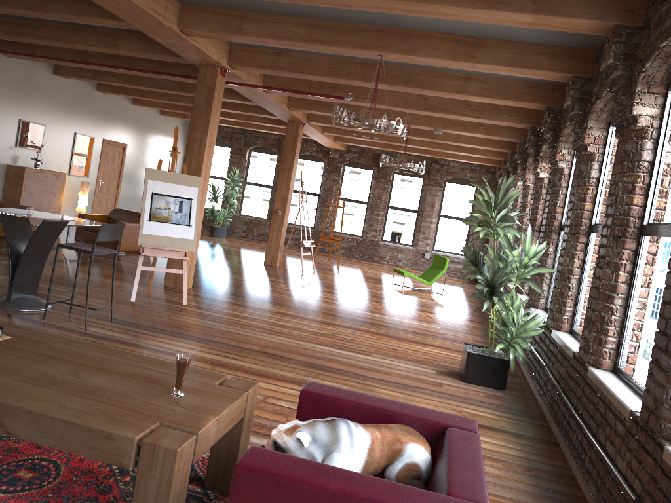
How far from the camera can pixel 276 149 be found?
17251 millimetres

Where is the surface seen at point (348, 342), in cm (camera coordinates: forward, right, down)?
(654, 14, 133)

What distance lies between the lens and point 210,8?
6.29m

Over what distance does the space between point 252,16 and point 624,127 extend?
3.88 metres

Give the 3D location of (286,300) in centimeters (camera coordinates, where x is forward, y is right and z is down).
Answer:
(849, -71, 112)

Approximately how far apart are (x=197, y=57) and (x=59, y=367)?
559 cm

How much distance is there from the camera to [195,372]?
116 inches

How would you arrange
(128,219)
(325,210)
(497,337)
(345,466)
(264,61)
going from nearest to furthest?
1. (345,466)
2. (497,337)
3. (264,61)
4. (128,219)
5. (325,210)

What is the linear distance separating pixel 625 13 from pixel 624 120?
29.5 inches

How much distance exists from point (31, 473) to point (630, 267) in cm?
380

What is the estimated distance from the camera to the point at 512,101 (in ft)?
23.3

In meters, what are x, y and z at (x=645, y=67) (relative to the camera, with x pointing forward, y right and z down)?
(3.88, 2.08, -1.05)

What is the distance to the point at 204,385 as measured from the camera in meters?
2.78

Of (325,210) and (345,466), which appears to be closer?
(345,466)

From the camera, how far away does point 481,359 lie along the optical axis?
5666 millimetres

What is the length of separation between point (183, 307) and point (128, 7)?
3.35 m

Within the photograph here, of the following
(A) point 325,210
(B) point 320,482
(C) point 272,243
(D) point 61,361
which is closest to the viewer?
(B) point 320,482

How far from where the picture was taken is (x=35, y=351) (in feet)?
9.35

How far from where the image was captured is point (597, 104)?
5.62m

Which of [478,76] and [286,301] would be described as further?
[286,301]

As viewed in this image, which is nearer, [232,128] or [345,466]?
[345,466]

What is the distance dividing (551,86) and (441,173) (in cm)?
932

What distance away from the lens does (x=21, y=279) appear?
565cm
